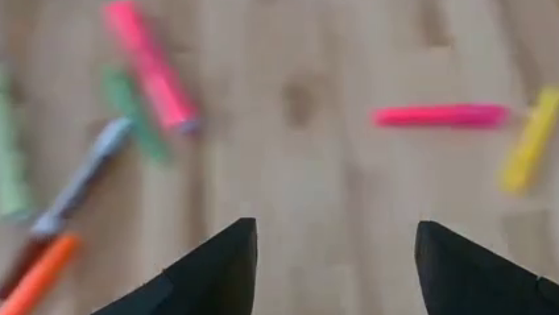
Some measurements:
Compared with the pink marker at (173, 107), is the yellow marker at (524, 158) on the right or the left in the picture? right
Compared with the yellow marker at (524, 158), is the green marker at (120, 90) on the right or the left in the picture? left
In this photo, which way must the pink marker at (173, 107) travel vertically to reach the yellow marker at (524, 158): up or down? down
